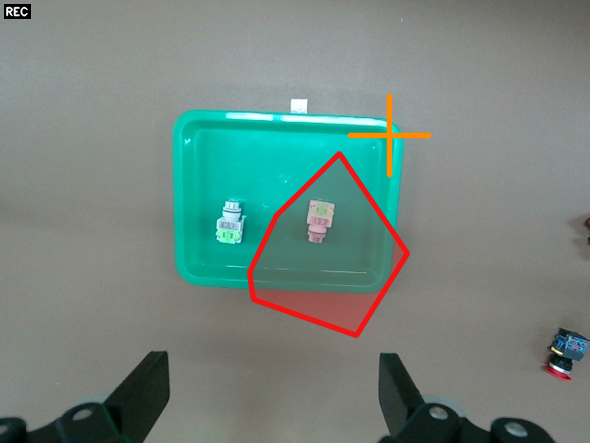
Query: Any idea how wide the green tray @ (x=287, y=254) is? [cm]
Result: The green tray @ (x=287, y=254): about 33.3 cm.
